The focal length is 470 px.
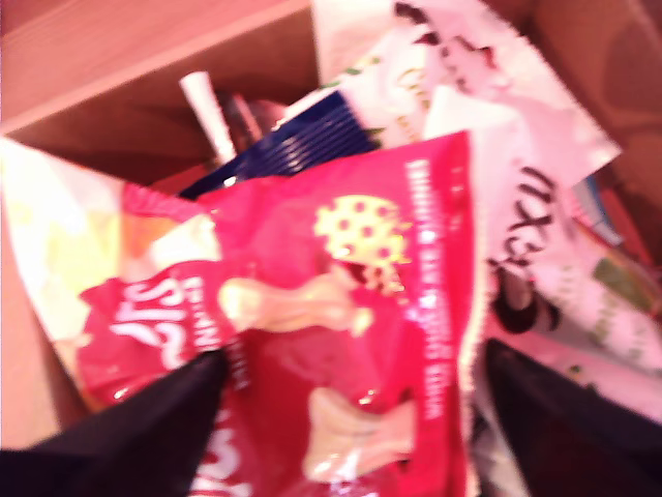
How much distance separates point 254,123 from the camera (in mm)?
147

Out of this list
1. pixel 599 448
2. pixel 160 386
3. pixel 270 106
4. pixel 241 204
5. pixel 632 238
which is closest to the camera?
pixel 599 448

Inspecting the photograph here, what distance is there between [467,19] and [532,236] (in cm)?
7.5

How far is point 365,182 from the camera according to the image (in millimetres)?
113

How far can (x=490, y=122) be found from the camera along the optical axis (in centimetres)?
12.8

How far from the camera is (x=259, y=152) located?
0.456 ft

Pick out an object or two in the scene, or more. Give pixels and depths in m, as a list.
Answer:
- bright red bag (352,260): 0.112 m

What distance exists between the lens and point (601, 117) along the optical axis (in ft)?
0.566

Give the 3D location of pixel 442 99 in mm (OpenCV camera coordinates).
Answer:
(28, -42, 128)

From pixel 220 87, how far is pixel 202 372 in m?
0.098

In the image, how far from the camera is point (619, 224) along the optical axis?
0.606 ft

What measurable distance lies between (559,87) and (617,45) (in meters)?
0.021

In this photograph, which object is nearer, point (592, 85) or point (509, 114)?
point (509, 114)

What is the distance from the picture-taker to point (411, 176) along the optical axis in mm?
111

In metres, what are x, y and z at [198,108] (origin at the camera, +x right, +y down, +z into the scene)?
(-0.045, -0.047, 0.150)

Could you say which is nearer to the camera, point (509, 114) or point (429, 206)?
point (429, 206)

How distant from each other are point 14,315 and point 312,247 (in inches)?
3.85

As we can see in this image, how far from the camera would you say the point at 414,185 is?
4.34 inches
